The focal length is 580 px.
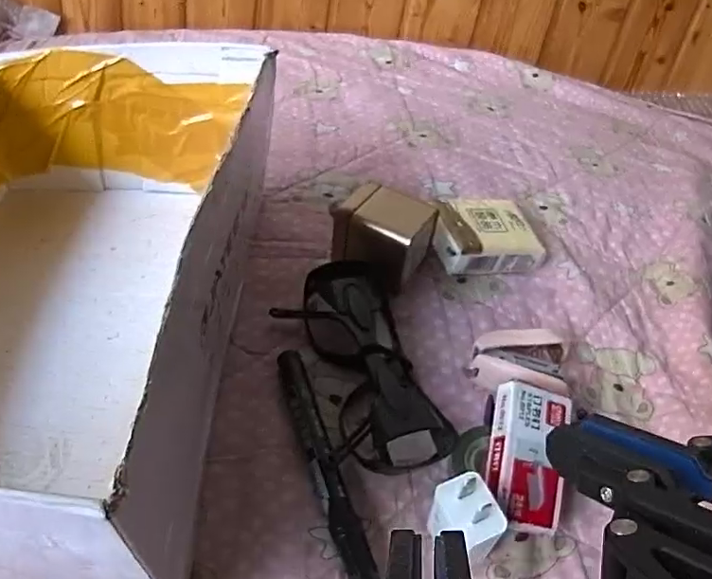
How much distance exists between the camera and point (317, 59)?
2.077ft

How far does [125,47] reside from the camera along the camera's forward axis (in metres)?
0.34

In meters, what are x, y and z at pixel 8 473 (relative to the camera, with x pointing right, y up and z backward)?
(-0.181, -0.084, -0.251)

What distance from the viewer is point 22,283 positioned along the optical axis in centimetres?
34.3

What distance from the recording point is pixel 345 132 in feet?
1.70

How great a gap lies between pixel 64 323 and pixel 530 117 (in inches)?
19.74

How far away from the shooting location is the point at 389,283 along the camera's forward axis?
0.37 meters

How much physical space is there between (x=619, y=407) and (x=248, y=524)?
0.749 feet

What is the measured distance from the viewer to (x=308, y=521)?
255 mm

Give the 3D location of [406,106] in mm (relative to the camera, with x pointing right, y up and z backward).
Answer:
(47, 184, -565)

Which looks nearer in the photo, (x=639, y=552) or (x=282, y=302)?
(x=639, y=552)

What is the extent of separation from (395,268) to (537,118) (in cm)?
34.5

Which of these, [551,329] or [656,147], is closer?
[551,329]

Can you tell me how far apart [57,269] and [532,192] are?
378 mm

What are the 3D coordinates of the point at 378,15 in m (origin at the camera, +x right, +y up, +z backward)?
(0.020, 0.348, -0.683)

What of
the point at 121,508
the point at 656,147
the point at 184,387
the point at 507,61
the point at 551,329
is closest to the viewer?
the point at 121,508

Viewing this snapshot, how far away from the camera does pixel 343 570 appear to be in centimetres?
23.9

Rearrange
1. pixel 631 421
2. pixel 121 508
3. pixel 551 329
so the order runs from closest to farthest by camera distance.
pixel 121 508
pixel 631 421
pixel 551 329

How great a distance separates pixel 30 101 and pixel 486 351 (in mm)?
369

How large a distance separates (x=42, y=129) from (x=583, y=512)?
1.476 ft

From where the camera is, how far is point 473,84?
640 mm

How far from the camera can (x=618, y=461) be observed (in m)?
0.16

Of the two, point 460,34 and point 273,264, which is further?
point 460,34
